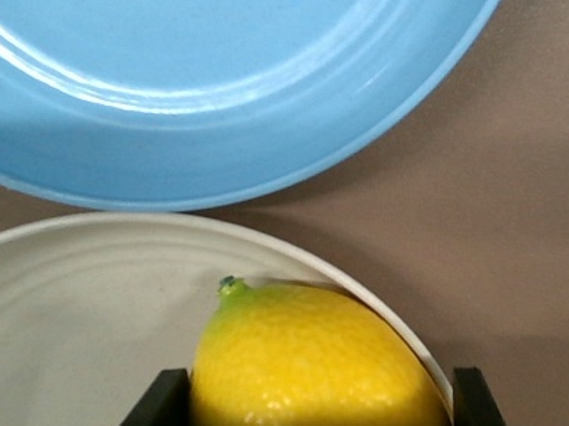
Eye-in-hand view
Locate the round beige-pink plate with one point. Don't guess: give missing if it isn't shown.
=> 18,338
Locate the small oval yellow lemon and estimate the distance from the camera (inches). Don't guess: give missing if it isn't shown.
=> 321,404, 4.9 inches
